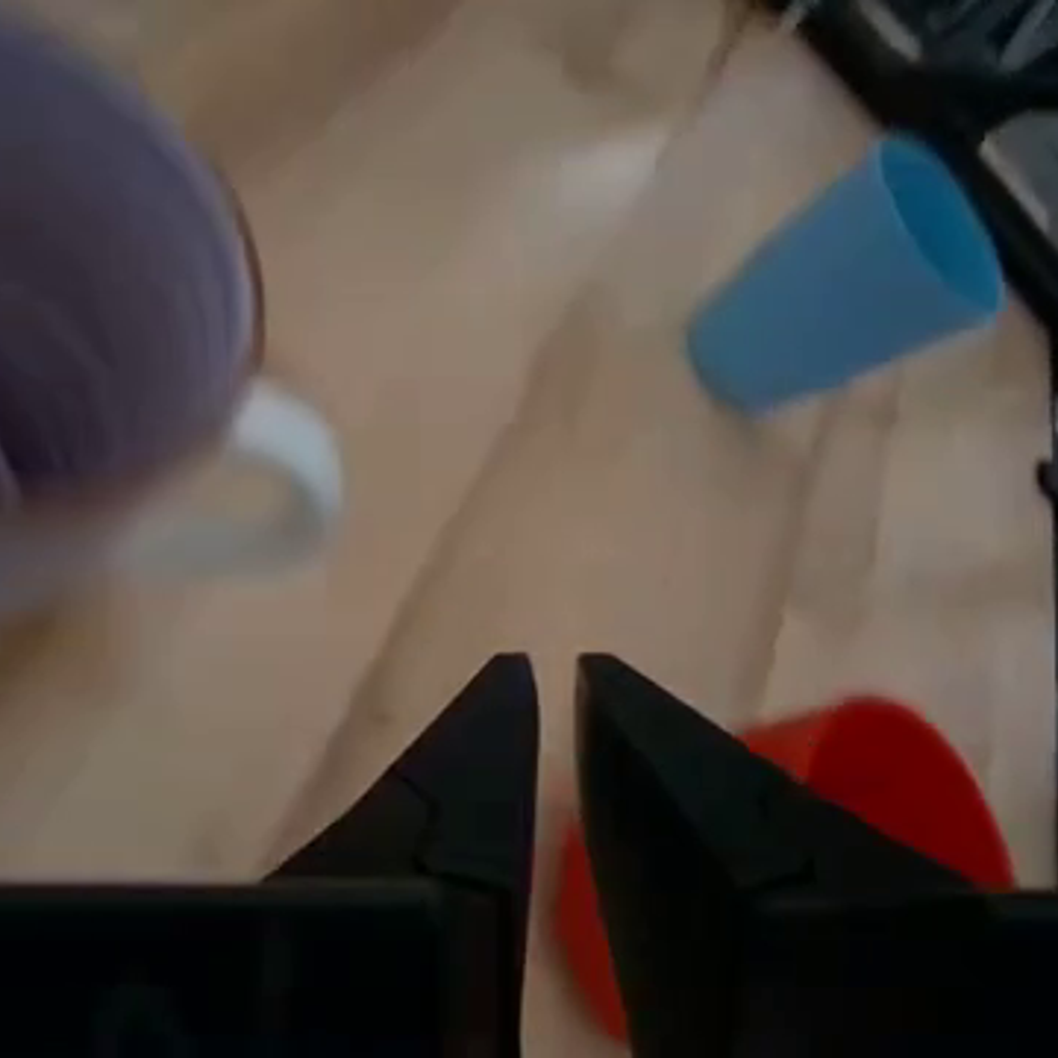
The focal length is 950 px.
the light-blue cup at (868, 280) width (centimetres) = 6
